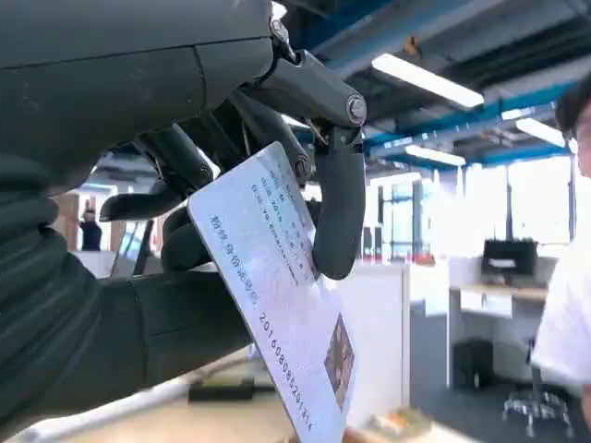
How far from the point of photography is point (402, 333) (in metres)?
0.618

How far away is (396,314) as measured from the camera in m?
0.615

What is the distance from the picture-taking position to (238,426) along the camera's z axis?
1.965 feet

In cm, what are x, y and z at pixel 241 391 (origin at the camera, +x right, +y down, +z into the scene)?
(-9.2, 29.6, 69.8)

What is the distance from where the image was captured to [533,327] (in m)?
2.161

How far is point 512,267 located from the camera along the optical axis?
2.455 m

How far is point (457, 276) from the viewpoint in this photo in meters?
2.579

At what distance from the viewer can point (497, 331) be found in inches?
92.31

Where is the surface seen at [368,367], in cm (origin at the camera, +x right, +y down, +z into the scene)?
(11.1, 22.0, 58.4)

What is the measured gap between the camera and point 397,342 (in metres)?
0.613

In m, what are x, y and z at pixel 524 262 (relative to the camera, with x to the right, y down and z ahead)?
(1.475, 0.266, 2.401)

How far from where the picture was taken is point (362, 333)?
582 millimetres
